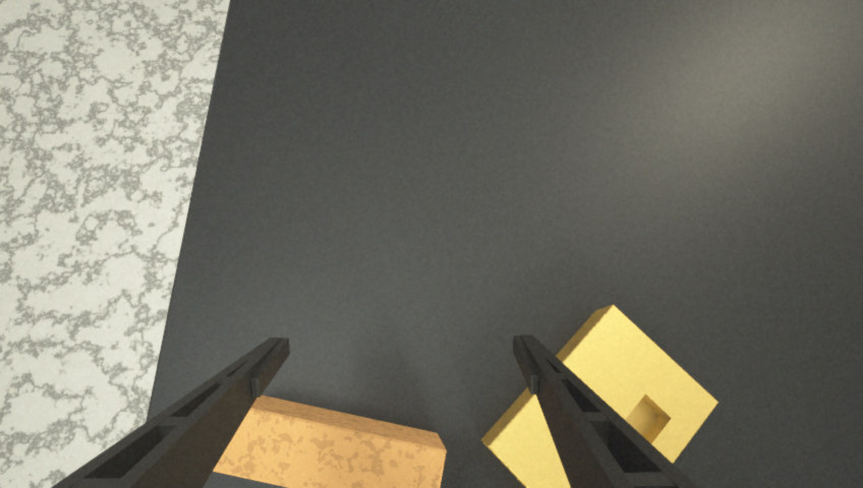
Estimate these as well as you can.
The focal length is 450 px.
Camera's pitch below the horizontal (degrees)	73
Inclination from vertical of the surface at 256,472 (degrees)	90
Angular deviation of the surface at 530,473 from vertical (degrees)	90
